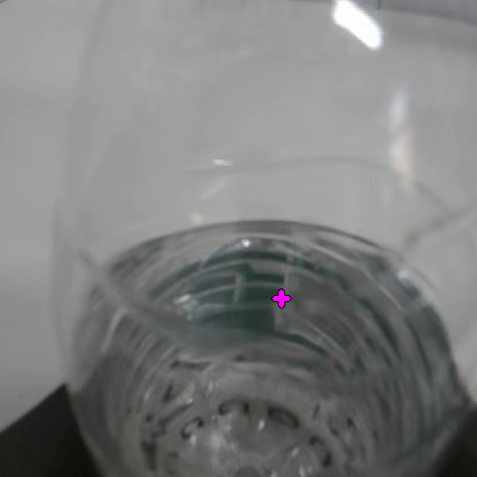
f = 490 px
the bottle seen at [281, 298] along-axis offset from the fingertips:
0.058 m
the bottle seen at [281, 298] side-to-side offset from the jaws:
0.012 m to the right
